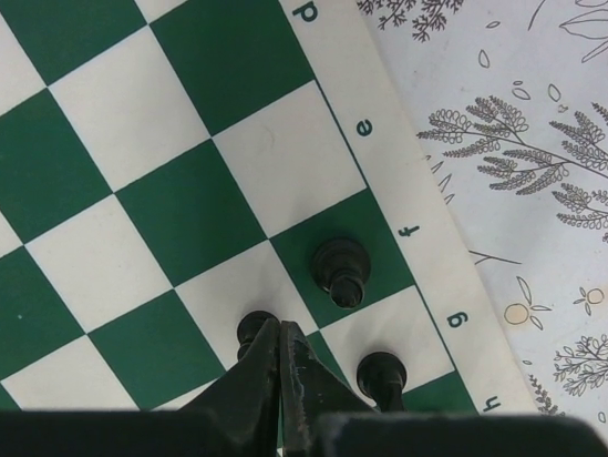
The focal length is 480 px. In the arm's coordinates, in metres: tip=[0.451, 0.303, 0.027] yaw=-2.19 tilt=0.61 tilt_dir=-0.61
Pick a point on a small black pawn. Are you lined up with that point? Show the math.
Small black pawn: pixel (340, 265)
Where the gripper would land if lowered straight down: (283, 310)
Error right in the image ~ 0.018 m
Error up in the image ~ 0.020 m
Image right, in the arm's axes = (cos(yaw), sin(yaw)) = (cos(-2.19), sin(-2.19)) = (-0.580, -0.814)
Image up, in the arm's axes = (-sin(yaw), cos(yaw)) = (0.814, -0.580)
Move = error right * image right + error up * image up = 0.018 * (-0.580, -0.814) + 0.020 * (0.814, -0.580) = (0.006, -0.026) m
Goal = tip + move = (0.451, 0.303) + (0.006, -0.026) = (0.457, 0.277) m
Length of the move = sqrt(0.006**2 + (-0.026)**2) = 0.027 m
Lined up (within 0.02 m)? 0.027 >= 0.02, so no
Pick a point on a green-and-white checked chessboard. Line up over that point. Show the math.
Green-and-white checked chessboard: pixel (95, 161)
Where the gripper would land if lowered straight down: (283, 310)
Error right in the image ~ -0.060 m
Error up in the image ~ 0.051 m
Image right, in the arm's axes = (cos(yaw), sin(yaw)) = (cos(-2.19), sin(-2.19)) = (-0.580, -0.814)
Image up, in the arm's axes = (-sin(yaw), cos(yaw)) = (0.814, -0.580)
Move = error right * image right + error up * image up = -0.060 * (-0.580, -0.814) + 0.051 * (0.814, -0.580) = (0.076, 0.019) m
Goal = tip + move = (0.451, 0.303) + (0.076, 0.019) = (0.527, 0.322) m
Length of the move = sqrt(0.076**2 + 0.019**2) = 0.078 m
Lined up already (within 0.02 m)? 0.078 >= 0.02, so no
